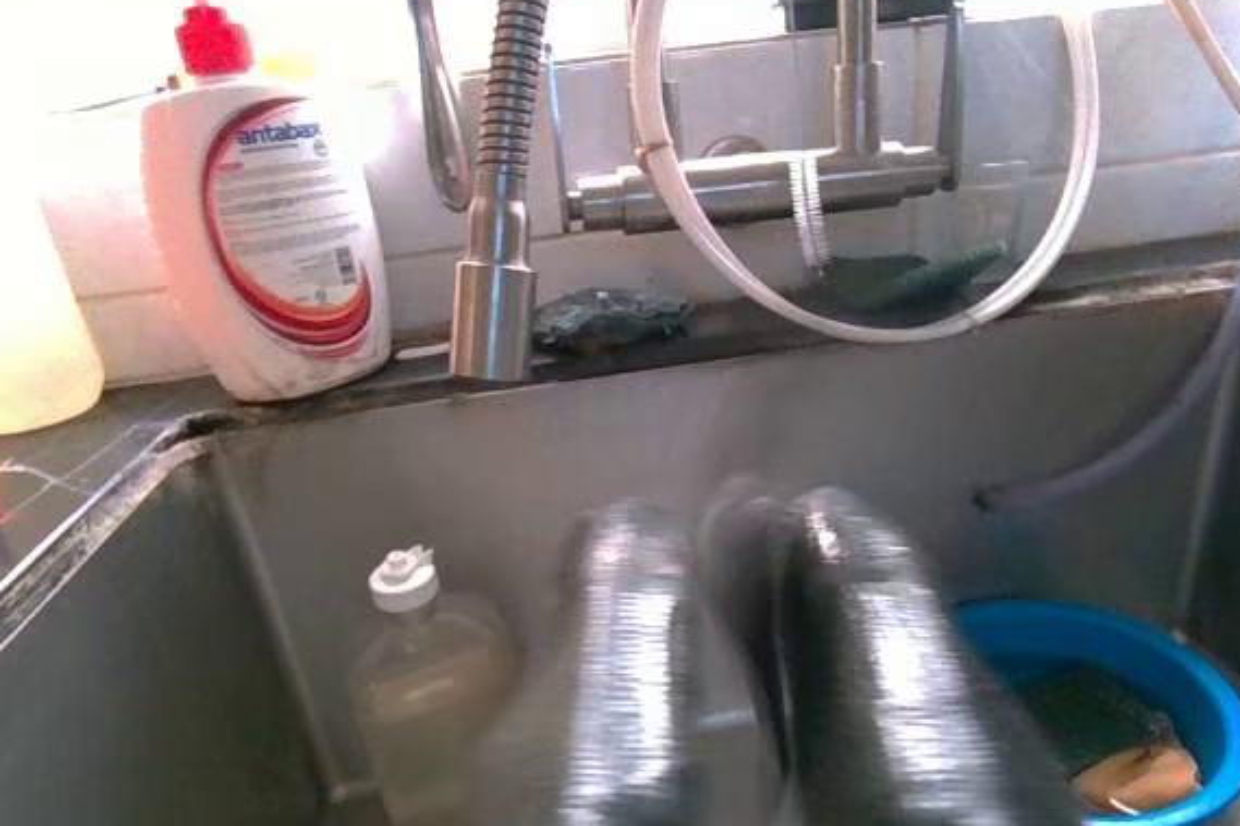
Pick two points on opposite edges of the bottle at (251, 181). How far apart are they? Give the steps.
Physical size ≈ 8.6 cm
Opposite edges: (148, 212), (344, 155)
Size in pixels = √((344 - 148)² + (212 - 155)²) = 204 px
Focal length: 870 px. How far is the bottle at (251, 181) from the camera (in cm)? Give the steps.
Distance = focal length × physical size / size in pixels = 870 × 8.6 / 204 = 36.7 cm
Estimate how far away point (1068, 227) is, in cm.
43.9
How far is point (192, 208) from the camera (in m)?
0.361
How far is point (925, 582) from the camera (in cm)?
7.3
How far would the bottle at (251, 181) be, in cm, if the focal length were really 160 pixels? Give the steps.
Distance = focal length × physical size / size in pixels = 160 × 8.6 / 204 = 6.7 cm
